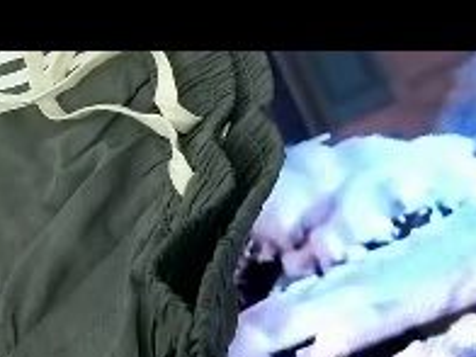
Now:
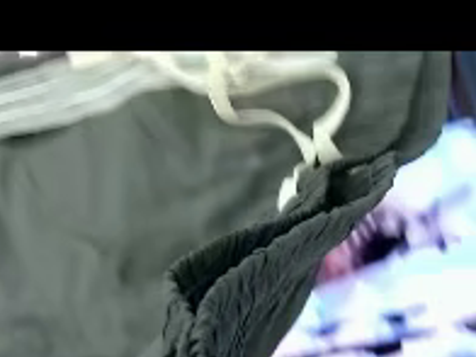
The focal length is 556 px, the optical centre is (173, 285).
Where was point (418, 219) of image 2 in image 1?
[292, 244]
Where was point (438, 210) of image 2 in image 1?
[309, 231]
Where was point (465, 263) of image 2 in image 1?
[344, 286]
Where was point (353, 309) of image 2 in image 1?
[245, 352]
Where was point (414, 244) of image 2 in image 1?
[293, 273]
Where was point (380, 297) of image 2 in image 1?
[269, 335]
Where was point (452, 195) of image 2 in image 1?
[321, 217]
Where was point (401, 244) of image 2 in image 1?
[281, 275]
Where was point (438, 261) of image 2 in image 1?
[319, 287]
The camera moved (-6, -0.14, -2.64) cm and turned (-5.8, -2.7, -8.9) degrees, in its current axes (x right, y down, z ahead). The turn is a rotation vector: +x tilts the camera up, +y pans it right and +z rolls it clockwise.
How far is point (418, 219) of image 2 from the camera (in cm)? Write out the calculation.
Same point in image 1: (292, 244)
Lens distortion: small
Corrected for the turn = (292, 244) rotated by (5.8, 2.7, 8.9) degrees = (331, 208)
Shift in x = 331 − 418 = -87 px
Pixels from centre = 331 − 173 = 158 px
Depth = (focal length × move right − pixels from centre × move ahead) / shift = (556 × (-6) − 158 × (-2.64)) / (-87) = (-3336 − (-417.12)) / (-87) = -2918.88 / (-87) = 33.6 cm
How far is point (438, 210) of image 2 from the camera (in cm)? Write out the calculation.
Same point in image 1: (309, 231)
Lens distortion: small
Corrected for the turn = (309, 231) rotated by (5.8, 2.7, 8.9) degrees = (350, 197)
Shift in x = 350 − 438 = -88 px
Pixels from centre = 350 − 173 = 177 px
Depth = (focal length × move right − pixels from centre × move ahead) / shift = (556 × (-6) − 177 × (-2.64)) / (-88) = (-3336 − (-467.28)) / (-88) = -2868.72 / (-88) = 32.6 cm
